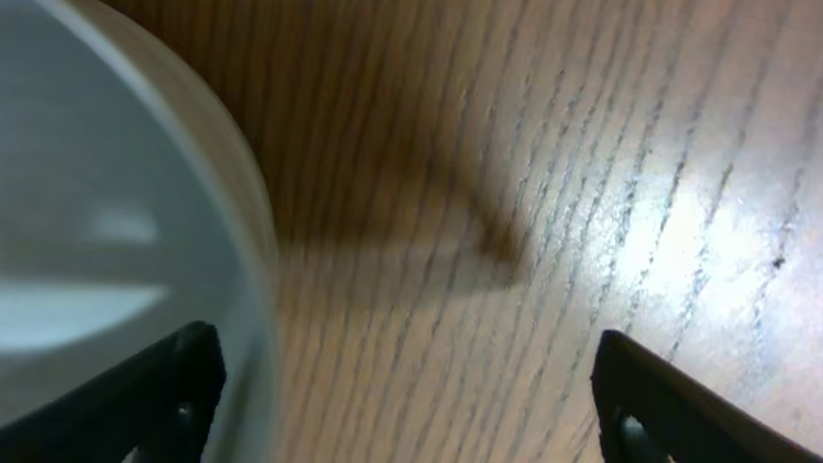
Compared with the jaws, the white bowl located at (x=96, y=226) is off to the left.
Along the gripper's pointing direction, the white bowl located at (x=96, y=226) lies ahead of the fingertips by 0.02 meters.
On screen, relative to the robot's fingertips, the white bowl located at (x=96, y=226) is higher.
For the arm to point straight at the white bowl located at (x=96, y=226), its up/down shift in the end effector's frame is 0.02 meters up.
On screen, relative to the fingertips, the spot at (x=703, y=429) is lower.
